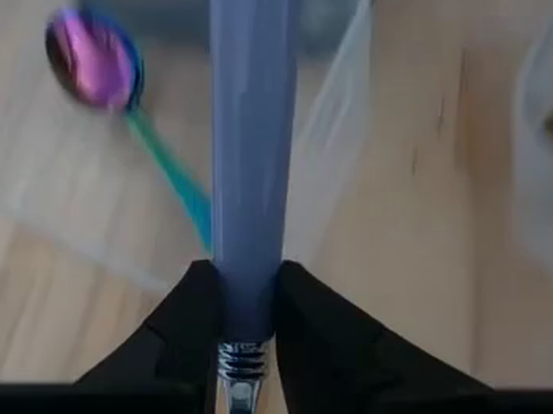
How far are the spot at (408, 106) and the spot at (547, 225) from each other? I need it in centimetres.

Best guess: 8 centimeters.

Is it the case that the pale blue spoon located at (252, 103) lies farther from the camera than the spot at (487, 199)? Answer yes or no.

No

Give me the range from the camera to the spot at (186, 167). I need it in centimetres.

That's 25 centimeters.

